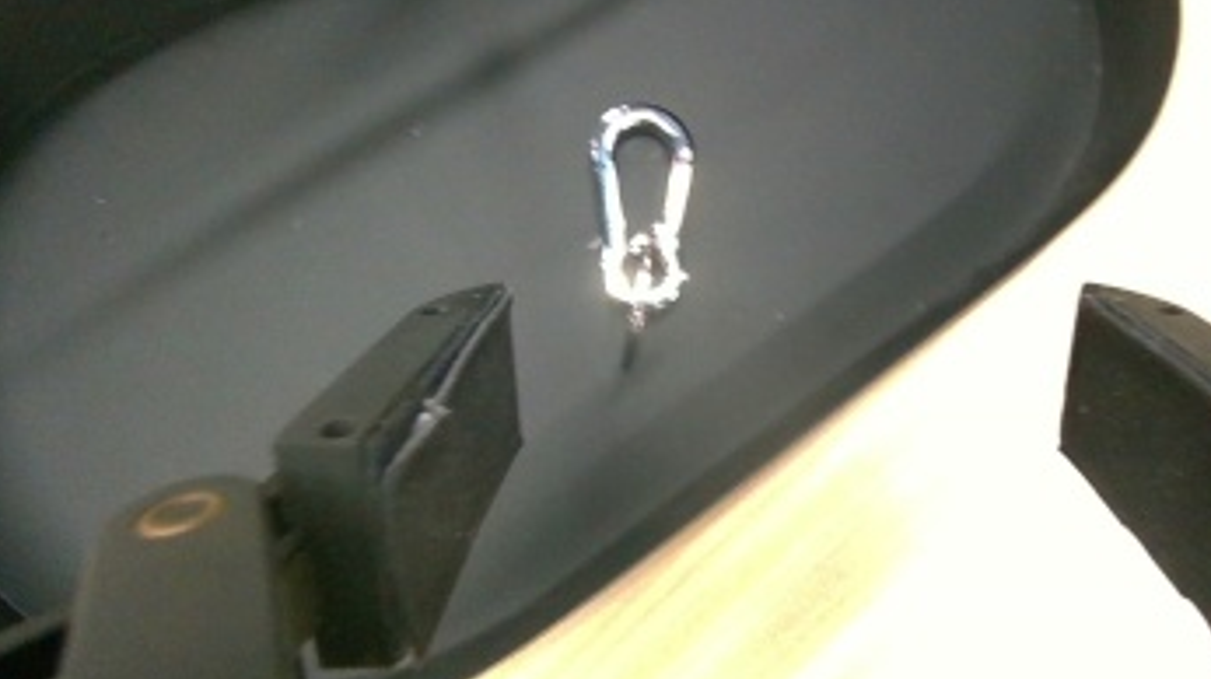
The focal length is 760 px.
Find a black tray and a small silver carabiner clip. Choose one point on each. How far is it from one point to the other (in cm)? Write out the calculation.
Black tray: at (292, 92), depth ≈ 17.0 cm
Small silver carabiner clip: at (642, 271), depth ≈ 17.6 cm
Offset across the image ≈ 8.8 cm
Depth offset = 17.6 − 17.0 = 0.6 cm
Distance = √(offset across the image² + depth offset²) = √(8.8² + 0.6²) = 8.8 cm
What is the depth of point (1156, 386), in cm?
8.0
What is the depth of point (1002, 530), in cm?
17.8
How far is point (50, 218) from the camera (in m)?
0.156
